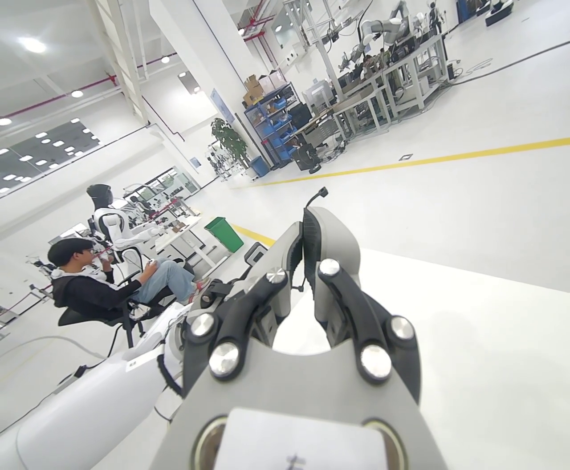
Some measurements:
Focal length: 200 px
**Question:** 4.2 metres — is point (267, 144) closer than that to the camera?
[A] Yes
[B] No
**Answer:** [B] No

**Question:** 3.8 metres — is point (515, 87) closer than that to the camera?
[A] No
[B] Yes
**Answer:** [B] Yes

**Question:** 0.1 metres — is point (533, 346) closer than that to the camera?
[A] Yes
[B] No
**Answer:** [B] No

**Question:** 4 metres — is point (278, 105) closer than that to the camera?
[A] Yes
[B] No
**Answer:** [B] No

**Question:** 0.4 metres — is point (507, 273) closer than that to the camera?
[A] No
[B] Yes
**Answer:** [A] No

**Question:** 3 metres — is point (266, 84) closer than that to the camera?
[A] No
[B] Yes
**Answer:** [A] No

